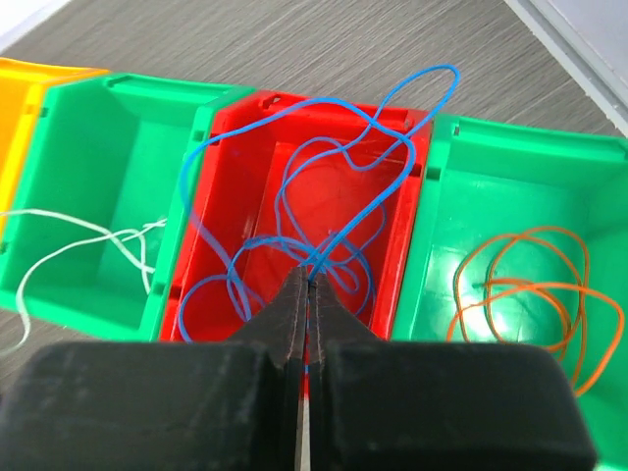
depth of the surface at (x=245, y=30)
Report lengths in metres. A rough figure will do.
The camera is 0.32 metres from the surface at (x=245, y=30).
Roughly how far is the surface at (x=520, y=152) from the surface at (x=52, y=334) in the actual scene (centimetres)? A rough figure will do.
About 37 centimetres, straight-line.
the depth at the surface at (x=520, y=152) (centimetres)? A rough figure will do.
Close to 22 centimetres.
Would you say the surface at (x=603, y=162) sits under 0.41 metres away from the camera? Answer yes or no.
yes
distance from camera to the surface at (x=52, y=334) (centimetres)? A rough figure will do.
Depth: 31 centimetres.
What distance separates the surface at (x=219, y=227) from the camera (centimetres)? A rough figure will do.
The camera is 23 centimetres from the surface at (x=219, y=227).
